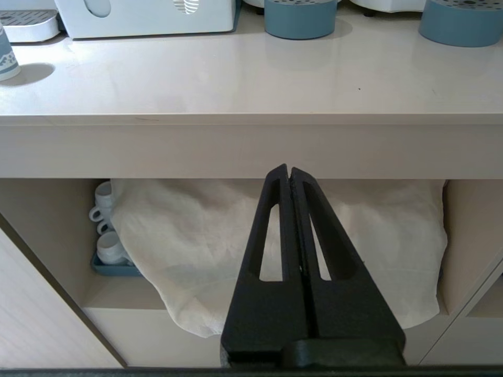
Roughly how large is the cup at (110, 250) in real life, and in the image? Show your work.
True span: about 7.5 cm
Edges: (102, 235), (117, 264)
Apparent span = sqrt((117 - 102)^2 + (264 - 235)^2) = 33 px
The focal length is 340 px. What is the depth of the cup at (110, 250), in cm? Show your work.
Depth = focal length * true span / apparent span = 340 * 7.5 / 33 = 77.3 cm
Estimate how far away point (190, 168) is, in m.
0.450
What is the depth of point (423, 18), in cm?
53.5
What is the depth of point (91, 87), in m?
0.449
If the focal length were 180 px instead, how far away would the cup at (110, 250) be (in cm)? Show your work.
Depth = focal length * true span / apparent span = 180 * 7.5 / 33 = 40.9 cm
